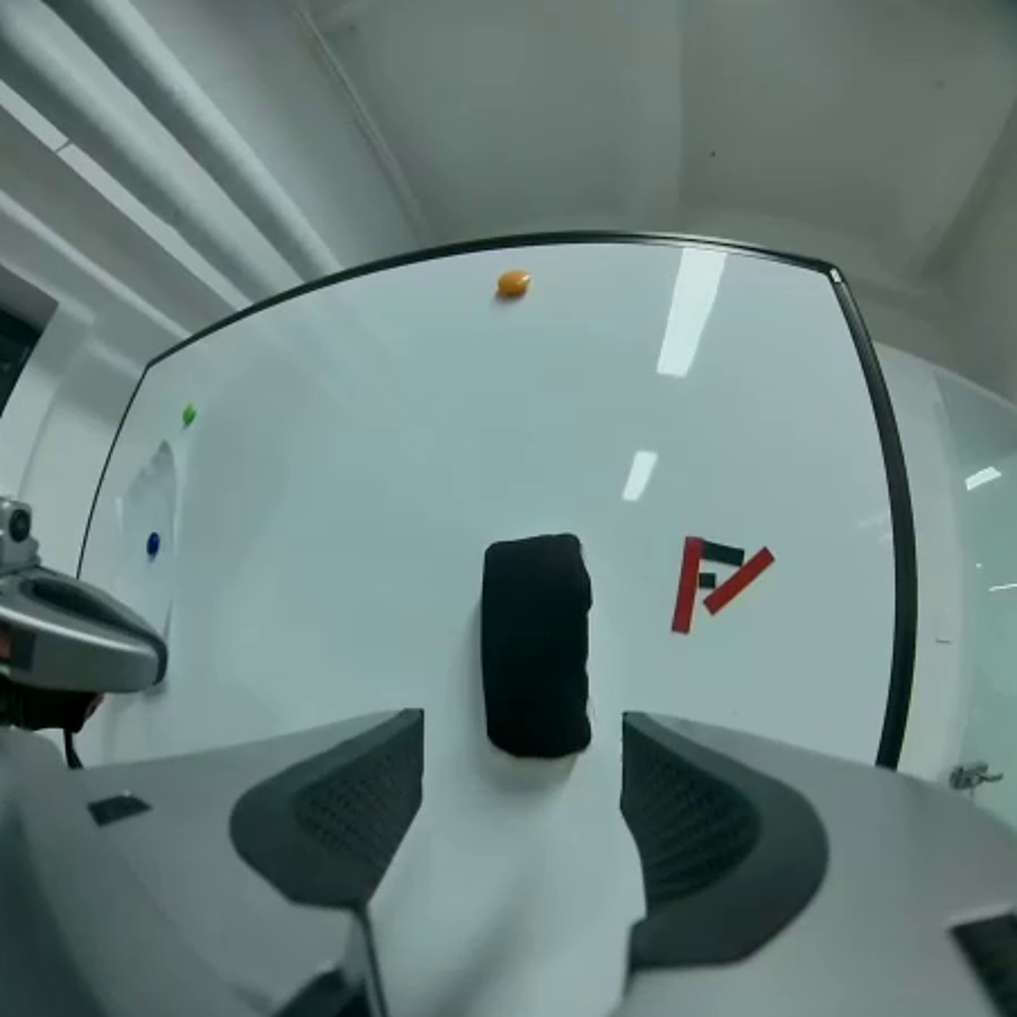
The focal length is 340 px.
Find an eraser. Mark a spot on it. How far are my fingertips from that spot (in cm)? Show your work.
Where the fingertips would meet: pixel (492, 700), depth ≈ 10.7 cm
Eraser: pixel (537, 646), depth ≈ 16.2 cm
Forward = object depth − fingertip depth = 16.2 − 10.7 = 5.5 cm
Right of the fingertips ≈ 1.9 cm
Down from the fingertips ≈ -0.1 cm
Total distance = √(forward² + right² + down²) = √(5.5² + 1.9² + (-0.1)²) = 5.8 cm
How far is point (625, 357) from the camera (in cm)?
22.8
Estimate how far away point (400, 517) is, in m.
0.24
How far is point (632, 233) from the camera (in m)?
0.26
